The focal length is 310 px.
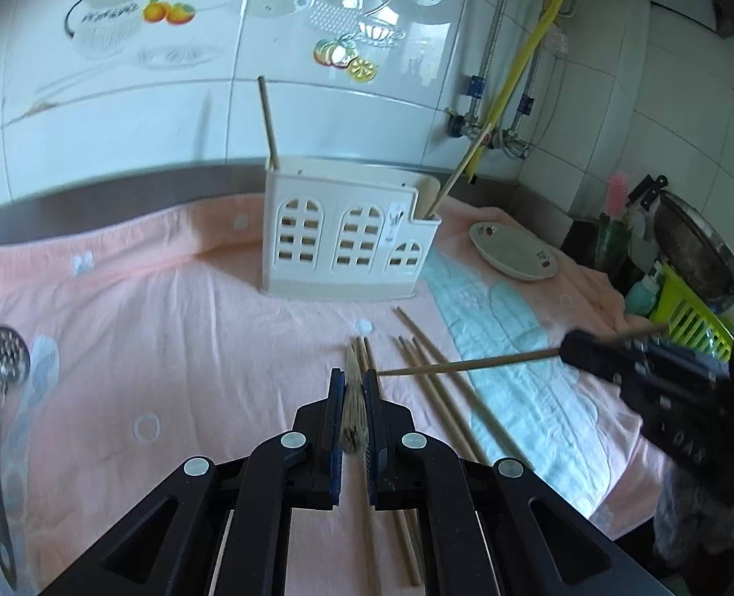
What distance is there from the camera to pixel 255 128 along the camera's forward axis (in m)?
0.345

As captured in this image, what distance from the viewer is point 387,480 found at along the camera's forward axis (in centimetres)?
6.7

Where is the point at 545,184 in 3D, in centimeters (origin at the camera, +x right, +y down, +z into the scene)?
(42.2, -26.6, 61.8)

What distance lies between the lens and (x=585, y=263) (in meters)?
0.604

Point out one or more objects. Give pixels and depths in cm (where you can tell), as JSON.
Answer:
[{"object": "loose chopsticks", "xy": [433, 378], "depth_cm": 29.6}, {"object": "small dish", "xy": [514, 256], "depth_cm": 55.7}, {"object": "slotted spoon", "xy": [5, 368]}, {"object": "utensil holder", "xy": [346, 240], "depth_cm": 31.5}, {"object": "towel", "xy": [148, 327], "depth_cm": 25.6}]

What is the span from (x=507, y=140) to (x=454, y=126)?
5.26 inches

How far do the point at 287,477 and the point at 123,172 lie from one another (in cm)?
40.2

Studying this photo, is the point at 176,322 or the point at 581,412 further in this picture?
the point at 581,412

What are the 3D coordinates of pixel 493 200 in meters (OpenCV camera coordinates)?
(0.284, -0.218, 0.638)

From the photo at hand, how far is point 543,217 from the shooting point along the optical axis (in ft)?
2.044

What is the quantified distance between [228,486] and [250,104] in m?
0.404

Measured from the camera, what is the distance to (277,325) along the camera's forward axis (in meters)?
0.306

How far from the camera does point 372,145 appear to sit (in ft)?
1.471

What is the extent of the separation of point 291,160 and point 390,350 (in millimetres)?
226

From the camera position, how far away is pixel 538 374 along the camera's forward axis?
0.335 metres

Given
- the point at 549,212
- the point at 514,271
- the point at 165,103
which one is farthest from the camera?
the point at 549,212

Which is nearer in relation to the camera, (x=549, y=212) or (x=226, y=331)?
(x=226, y=331)

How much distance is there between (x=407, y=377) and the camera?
29.3cm
